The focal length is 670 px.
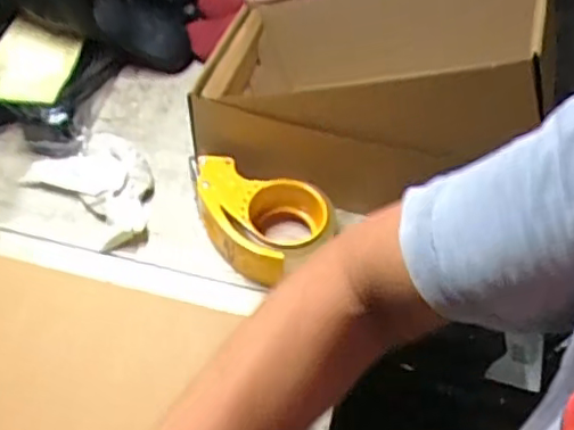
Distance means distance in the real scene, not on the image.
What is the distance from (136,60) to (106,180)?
17.2 centimetres

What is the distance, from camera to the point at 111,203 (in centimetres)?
69.1

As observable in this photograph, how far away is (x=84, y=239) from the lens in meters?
0.672

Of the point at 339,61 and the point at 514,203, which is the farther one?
the point at 339,61

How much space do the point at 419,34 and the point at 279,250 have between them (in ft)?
1.124

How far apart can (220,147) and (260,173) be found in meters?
0.069

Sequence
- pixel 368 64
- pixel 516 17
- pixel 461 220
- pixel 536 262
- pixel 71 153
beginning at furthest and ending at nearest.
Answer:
pixel 516 17
pixel 368 64
pixel 71 153
pixel 461 220
pixel 536 262

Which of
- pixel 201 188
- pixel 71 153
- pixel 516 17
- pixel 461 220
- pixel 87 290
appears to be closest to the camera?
pixel 461 220

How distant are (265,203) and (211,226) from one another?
63 mm

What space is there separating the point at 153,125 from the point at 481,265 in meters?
0.579

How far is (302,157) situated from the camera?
0.710 meters

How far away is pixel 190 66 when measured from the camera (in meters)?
0.824

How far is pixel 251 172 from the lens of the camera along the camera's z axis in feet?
2.454

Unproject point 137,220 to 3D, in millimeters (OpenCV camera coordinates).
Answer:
(-155, 5, 688)

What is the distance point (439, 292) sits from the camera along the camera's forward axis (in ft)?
0.971

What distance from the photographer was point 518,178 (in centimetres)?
27.3

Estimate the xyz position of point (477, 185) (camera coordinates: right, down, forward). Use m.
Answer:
(0.083, -0.013, 0.296)

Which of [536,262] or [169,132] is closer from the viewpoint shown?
[536,262]

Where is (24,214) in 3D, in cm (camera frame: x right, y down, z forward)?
(-27.6, -0.1, 69.4)

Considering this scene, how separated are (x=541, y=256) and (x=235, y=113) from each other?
16.65 inches

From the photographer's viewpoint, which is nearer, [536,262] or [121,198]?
[536,262]

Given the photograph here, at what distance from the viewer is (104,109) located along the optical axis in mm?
789

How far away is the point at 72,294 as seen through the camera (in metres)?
0.514
